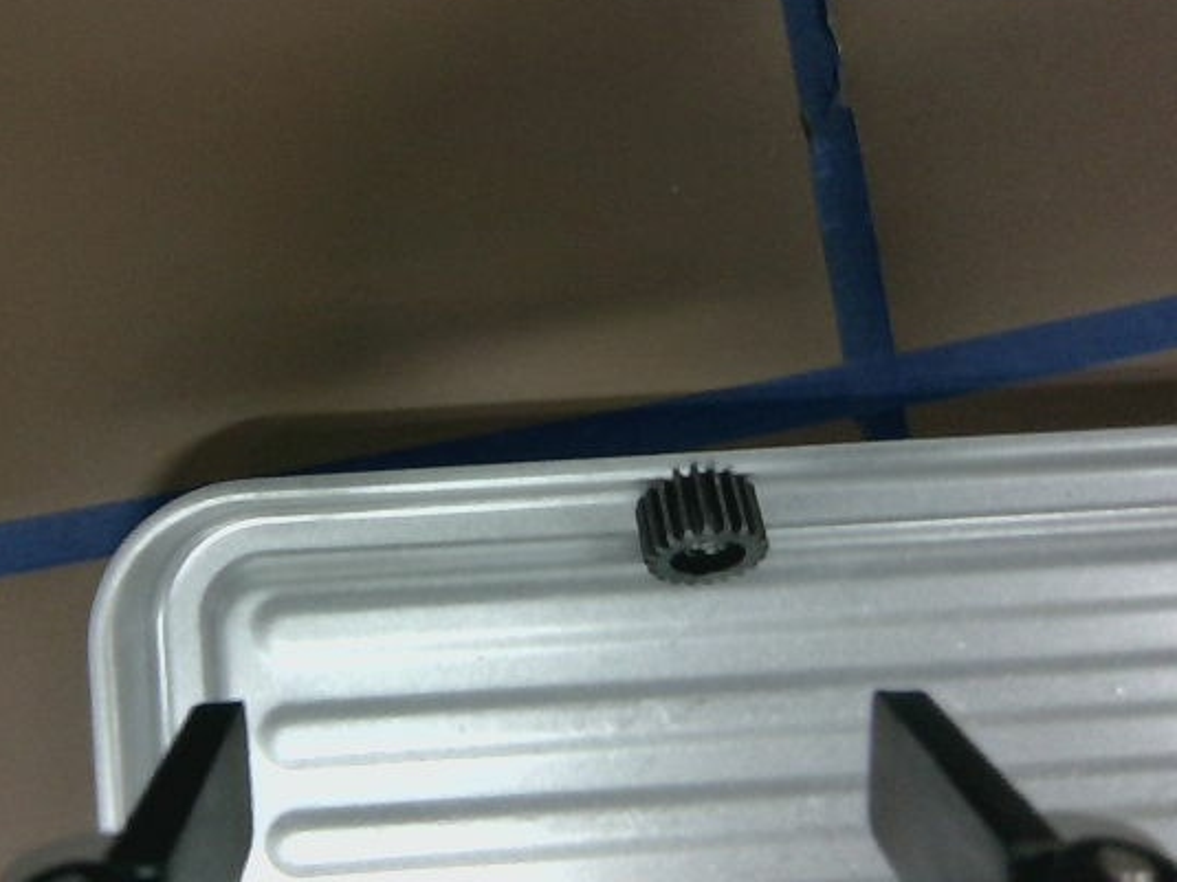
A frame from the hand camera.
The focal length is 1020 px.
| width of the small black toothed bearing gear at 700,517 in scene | 2.1 centimeters |
